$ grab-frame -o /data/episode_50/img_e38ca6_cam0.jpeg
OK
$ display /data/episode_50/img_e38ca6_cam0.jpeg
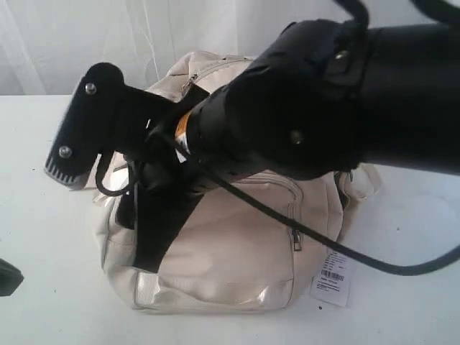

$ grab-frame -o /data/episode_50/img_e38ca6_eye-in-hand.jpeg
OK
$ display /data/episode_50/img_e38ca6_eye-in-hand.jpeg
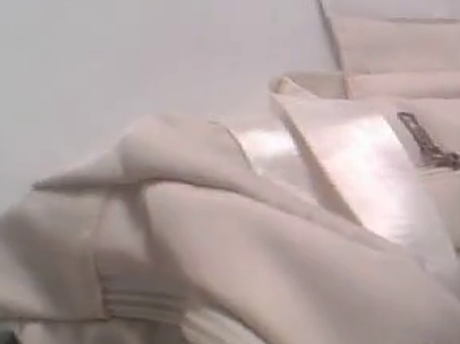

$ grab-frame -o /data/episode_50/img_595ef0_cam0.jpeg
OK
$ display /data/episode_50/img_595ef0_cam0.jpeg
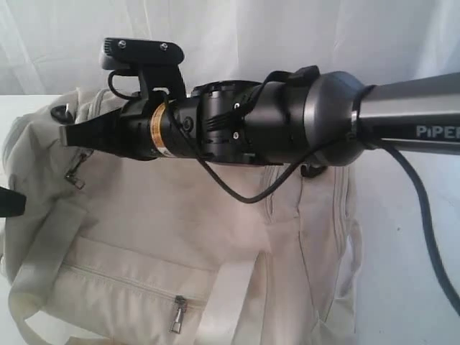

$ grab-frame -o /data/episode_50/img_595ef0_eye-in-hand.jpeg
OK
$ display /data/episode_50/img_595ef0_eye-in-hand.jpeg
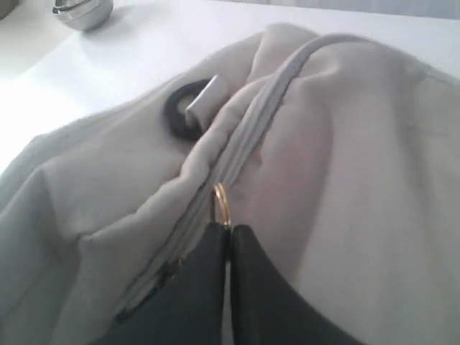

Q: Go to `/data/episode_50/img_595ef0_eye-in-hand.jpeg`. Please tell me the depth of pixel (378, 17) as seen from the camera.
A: 50.8 centimeters
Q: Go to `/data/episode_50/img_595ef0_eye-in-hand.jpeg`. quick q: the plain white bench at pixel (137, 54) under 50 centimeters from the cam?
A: no
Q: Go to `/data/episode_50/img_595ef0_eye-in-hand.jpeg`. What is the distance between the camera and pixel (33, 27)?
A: 107.4 centimeters
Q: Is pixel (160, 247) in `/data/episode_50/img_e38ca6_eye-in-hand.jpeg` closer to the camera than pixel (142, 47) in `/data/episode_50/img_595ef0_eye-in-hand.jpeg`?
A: yes
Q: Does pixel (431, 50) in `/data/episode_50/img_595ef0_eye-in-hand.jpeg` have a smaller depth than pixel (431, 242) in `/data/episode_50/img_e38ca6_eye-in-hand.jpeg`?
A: no
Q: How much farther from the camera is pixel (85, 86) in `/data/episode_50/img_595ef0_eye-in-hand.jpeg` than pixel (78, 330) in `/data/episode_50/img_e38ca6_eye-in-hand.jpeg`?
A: 41.8 centimeters
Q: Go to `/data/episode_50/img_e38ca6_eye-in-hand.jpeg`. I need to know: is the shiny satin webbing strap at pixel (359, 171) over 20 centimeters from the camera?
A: yes
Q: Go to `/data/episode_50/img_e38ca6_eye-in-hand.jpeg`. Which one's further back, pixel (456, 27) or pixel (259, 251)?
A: pixel (456, 27)
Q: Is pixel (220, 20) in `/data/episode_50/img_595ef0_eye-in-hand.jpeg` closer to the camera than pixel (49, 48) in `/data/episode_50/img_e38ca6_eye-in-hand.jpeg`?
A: no
